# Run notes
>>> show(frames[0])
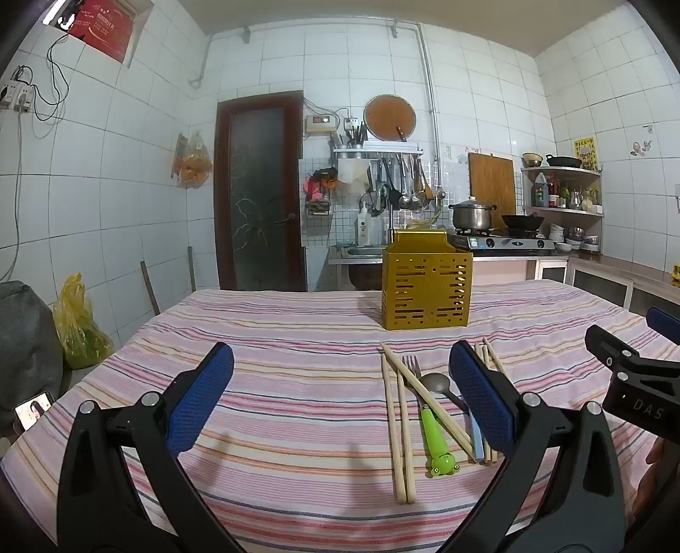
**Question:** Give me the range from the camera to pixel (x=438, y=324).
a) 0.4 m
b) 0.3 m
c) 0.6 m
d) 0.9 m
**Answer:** a

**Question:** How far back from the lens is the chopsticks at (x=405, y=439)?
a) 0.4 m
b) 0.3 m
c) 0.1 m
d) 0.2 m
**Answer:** d

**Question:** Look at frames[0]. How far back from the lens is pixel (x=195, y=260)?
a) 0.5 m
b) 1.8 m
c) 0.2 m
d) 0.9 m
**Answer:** b

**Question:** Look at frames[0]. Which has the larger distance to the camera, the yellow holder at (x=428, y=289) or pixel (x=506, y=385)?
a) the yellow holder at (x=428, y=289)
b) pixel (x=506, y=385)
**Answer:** a

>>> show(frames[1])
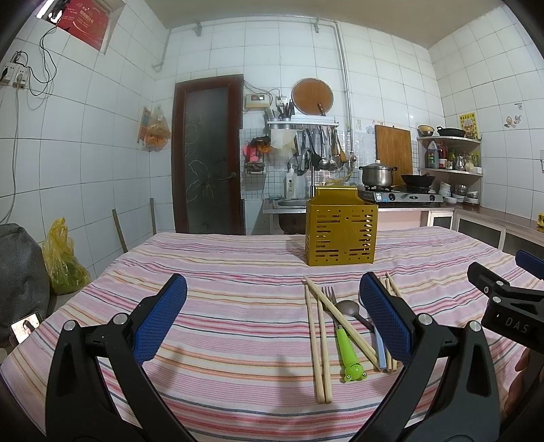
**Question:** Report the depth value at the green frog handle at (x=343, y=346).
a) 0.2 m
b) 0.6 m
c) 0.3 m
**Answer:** a

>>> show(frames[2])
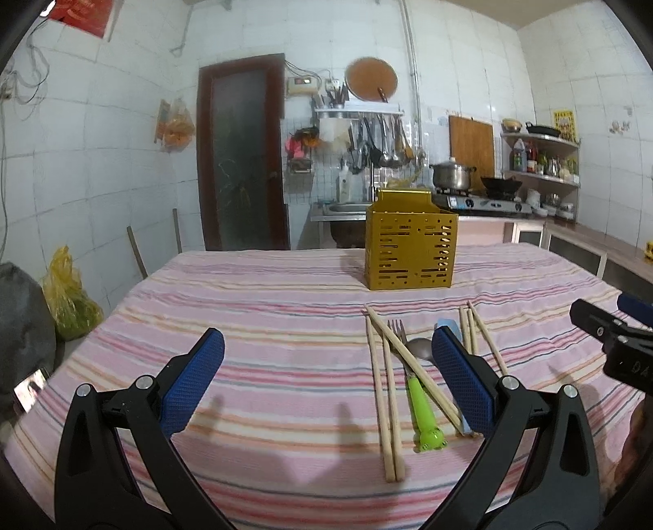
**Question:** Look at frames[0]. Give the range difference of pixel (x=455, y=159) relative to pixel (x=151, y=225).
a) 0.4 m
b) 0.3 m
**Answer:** a

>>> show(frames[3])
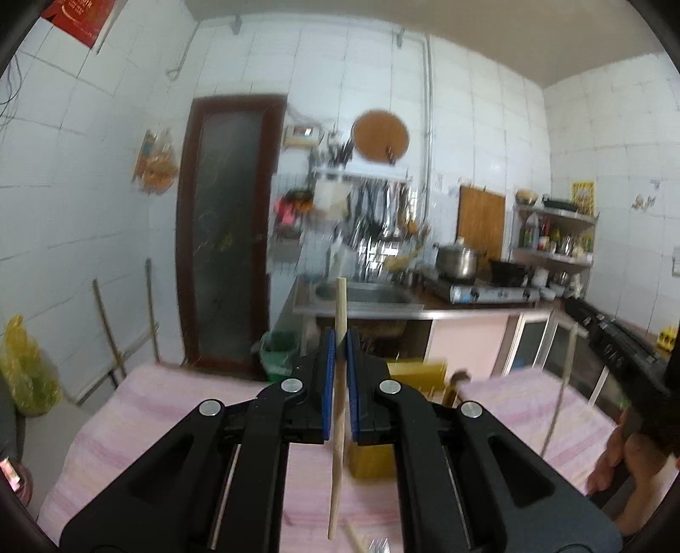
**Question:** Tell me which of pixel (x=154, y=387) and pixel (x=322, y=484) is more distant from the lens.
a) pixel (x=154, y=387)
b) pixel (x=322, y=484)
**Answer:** a

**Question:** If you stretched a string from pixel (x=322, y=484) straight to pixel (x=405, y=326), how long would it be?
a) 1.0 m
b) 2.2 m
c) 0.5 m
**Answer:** a

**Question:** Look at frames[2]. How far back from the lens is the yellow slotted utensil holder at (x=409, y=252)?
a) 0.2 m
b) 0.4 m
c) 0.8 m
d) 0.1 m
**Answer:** b

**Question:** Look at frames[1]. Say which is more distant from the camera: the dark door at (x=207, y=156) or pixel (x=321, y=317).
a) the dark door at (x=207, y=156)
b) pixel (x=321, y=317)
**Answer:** a

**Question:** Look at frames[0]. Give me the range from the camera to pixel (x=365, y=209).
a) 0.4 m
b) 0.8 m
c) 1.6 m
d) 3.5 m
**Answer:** c

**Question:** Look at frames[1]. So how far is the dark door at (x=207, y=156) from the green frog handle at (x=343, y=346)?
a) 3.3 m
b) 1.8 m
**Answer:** b

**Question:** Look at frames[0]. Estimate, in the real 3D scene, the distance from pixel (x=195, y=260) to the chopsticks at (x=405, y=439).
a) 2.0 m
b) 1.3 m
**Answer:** a

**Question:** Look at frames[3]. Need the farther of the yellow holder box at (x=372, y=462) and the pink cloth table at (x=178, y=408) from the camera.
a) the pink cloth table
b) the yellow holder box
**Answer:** a

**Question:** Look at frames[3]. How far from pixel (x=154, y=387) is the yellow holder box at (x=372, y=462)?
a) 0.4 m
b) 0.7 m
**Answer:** a

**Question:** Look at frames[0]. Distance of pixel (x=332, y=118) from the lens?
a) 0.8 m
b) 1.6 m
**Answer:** b

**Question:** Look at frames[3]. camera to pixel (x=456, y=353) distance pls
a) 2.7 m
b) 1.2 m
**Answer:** b

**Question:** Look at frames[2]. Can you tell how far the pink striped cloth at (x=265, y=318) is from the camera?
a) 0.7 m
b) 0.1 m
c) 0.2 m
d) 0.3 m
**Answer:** d

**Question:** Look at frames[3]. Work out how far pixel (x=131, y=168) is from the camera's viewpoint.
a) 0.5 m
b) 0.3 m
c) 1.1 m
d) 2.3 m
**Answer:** c

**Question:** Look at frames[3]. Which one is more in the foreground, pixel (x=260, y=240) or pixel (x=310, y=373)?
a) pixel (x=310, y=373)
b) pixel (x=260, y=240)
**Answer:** a

